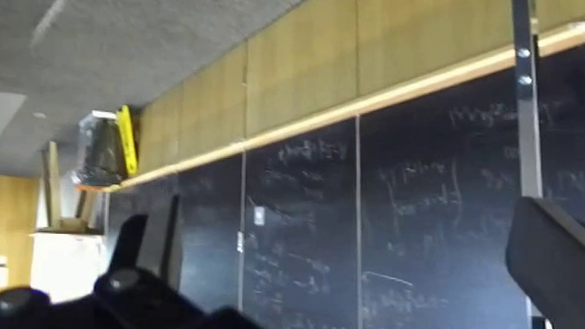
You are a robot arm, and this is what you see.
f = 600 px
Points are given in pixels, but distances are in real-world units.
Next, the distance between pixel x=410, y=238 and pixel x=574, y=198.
0.64 metres.
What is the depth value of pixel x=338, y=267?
2.63 metres.
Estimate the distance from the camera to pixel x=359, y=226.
2.54 metres.
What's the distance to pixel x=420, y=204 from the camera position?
2.28 metres.
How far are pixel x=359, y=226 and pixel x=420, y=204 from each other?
0.34 metres.
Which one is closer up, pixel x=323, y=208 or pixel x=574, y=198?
Pixel x=574, y=198.
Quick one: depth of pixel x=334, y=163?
2.72 metres.
